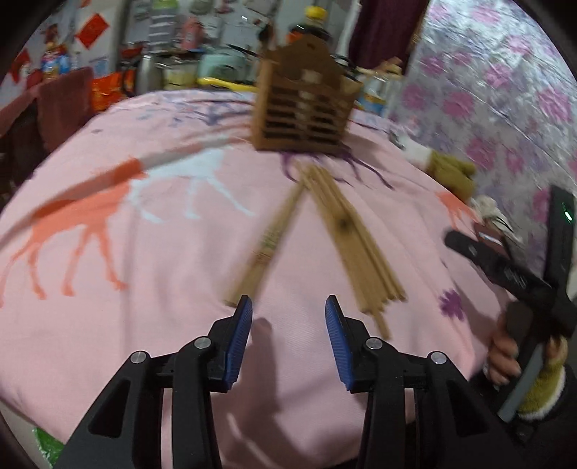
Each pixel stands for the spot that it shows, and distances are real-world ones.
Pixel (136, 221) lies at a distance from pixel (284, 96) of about 9.2 inches.
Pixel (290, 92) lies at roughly 9.6 inches from the camera.
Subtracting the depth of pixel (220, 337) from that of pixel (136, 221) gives 3.3 inches.
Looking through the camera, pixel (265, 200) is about 8.7 inches away.
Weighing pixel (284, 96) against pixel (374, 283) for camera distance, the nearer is pixel (374, 283).
